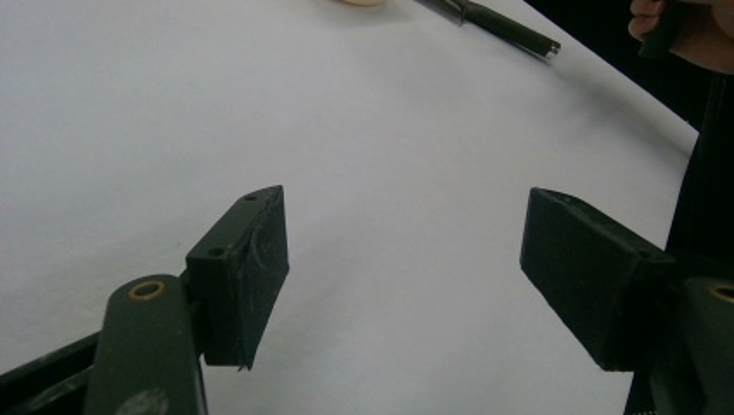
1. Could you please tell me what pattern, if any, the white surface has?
Plain, with no obvious pattern
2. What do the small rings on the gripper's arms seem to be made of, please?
They seem to be made of a brass-coloured metal.
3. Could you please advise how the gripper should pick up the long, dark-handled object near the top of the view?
Please close the jaws gently across the sides of its dark handle, keeping clear of the person's hand nearby.
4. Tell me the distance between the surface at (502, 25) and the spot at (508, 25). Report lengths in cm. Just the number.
0.6
